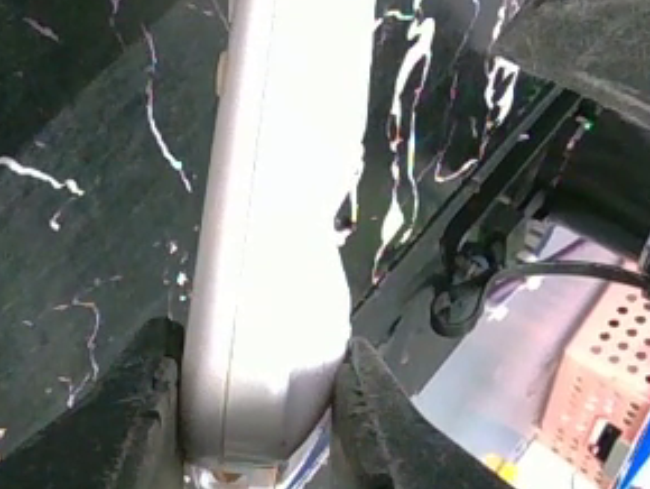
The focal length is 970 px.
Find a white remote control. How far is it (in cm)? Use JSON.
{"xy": [265, 339], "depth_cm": 12.1}
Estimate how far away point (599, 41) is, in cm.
14.7
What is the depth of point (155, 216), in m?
0.230
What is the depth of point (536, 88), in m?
0.420
